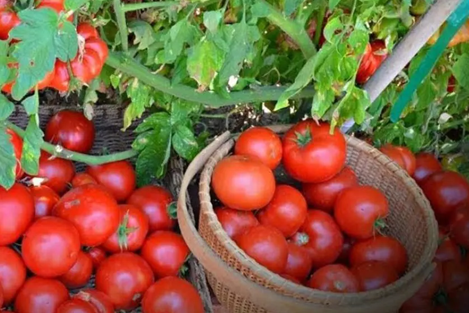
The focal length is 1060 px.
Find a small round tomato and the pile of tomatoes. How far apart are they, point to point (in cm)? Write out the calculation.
Small round tomato: pixel (89, 213), depth ≈ 130.0 cm
Pile of tomatoes: pixel (309, 213), depth ≈ 138.5 cm
Gap in the image plane ≈ 28.0 cm
Depth gap = 138.5 − 130.0 = 8.5 cm
Total distance = √(gap in the image plane² + depth gap²) = √(28.0² + 8.5²) = 29.3 cm
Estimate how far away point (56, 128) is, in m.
1.439
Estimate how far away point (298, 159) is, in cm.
138.1
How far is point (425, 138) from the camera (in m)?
1.596
